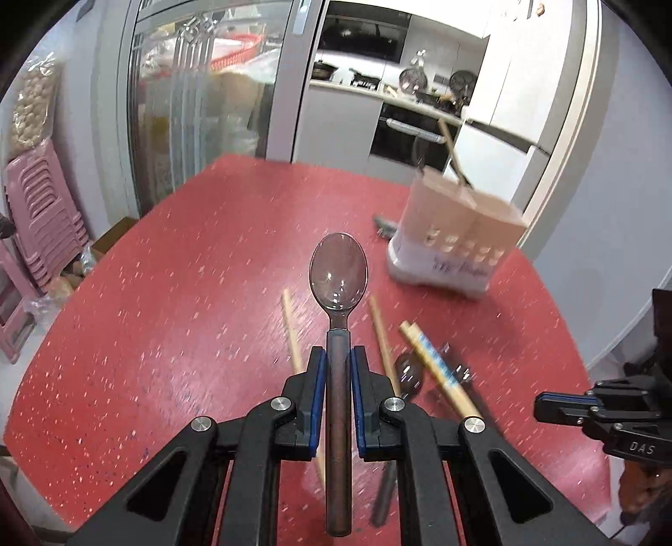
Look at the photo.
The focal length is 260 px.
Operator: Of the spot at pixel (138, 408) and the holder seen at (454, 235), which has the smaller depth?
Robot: the spot at pixel (138, 408)
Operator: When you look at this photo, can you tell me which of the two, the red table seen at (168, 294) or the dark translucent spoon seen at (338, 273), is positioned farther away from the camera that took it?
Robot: the red table
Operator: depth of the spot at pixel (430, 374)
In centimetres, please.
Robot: 23.6 centimetres
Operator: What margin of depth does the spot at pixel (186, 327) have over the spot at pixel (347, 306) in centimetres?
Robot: 7.7 centimetres
